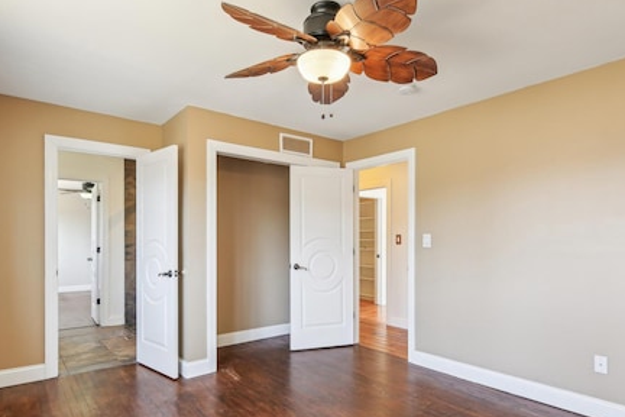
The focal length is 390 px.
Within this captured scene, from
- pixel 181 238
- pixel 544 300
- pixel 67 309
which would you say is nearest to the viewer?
pixel 544 300

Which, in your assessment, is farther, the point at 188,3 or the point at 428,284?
the point at 428,284

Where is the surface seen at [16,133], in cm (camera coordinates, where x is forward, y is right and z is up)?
(321, -249, 62)

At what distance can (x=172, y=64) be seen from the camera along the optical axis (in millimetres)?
2723

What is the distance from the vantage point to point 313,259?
4319 millimetres

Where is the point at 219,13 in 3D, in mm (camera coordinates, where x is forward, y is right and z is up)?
(2169, -509, 1035)

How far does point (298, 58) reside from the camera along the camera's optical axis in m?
1.94

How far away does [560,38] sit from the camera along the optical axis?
2.50 m

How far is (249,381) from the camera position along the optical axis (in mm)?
3223

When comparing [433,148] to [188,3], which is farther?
[433,148]

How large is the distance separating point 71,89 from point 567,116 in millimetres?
3778

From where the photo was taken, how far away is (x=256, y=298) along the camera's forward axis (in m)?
4.73

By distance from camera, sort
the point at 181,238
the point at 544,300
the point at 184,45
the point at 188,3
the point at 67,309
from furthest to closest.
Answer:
1. the point at 67,309
2. the point at 181,238
3. the point at 544,300
4. the point at 184,45
5. the point at 188,3

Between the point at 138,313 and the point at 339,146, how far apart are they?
2.91m

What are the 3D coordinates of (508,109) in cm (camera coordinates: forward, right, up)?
(331, 158, 78)

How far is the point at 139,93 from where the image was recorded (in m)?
3.20

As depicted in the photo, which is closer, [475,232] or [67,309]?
[475,232]

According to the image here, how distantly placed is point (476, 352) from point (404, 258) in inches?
93.0

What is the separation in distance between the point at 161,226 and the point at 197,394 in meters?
1.53

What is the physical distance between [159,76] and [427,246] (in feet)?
9.02

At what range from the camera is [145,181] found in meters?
3.77

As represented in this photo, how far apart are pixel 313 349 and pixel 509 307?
2049mm

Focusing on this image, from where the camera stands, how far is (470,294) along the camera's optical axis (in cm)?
341
